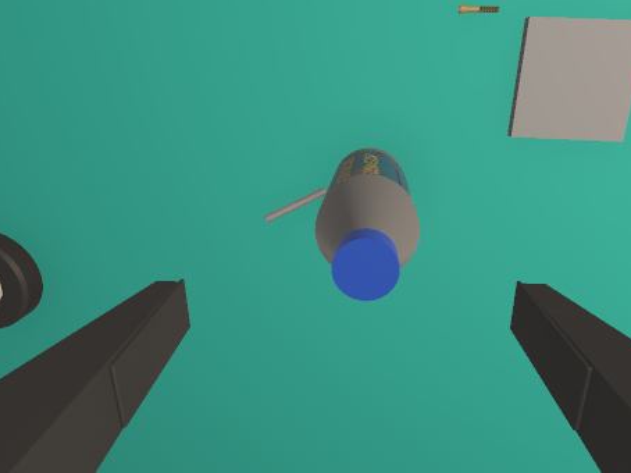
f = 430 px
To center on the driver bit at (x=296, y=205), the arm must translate left.
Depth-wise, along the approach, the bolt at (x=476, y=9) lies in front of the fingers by 24 centimetres.
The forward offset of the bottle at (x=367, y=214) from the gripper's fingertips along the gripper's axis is 11 centimetres.
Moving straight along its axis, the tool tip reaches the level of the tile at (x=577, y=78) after 24 centimetres.
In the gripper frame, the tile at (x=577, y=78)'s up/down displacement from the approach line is 5 centimetres up.
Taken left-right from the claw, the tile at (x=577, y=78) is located 16 centimetres to the right.
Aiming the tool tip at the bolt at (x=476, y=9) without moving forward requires 9 centimetres to the right and 9 centimetres up.
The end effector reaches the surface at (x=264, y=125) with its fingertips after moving 7 centimetres to the left, 1 centimetre up and 26 centimetres forward.
